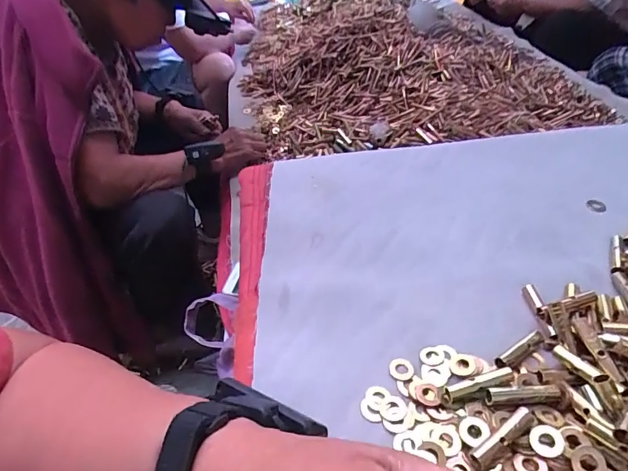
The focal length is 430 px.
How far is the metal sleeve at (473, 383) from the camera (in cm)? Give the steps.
Opposite edges: (441, 399), (512, 370)
Physical span ≈ 4.8 cm
Span in pixels = √((512 - 441)² + (399 - 370)²) = 77 px
Depth = focal length × physical span / span in pixels = 430 × 4.8 / 77 = 26.8 cm
